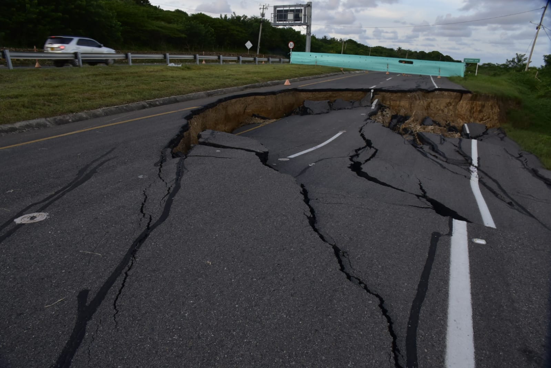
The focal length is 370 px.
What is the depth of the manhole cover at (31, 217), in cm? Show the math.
Opposite edges: (13, 220), (48, 215)
Physical size ≈ 38.1 cm
Size in pixels = √((48 - 13)² + (220 - 215)²) = 35 px
Distance = focal length × physical size / size in pixels = 370 × 38.1 / 35 = 402.8 cm
